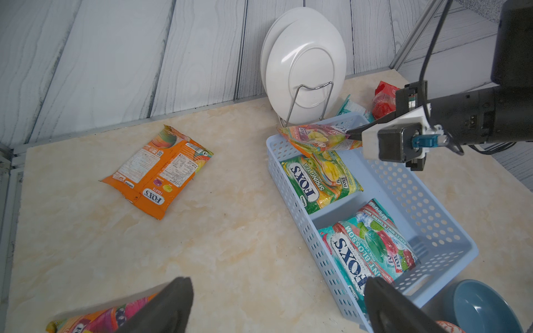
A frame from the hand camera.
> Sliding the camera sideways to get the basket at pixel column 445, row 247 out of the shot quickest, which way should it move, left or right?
left
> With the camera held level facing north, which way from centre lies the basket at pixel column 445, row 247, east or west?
east
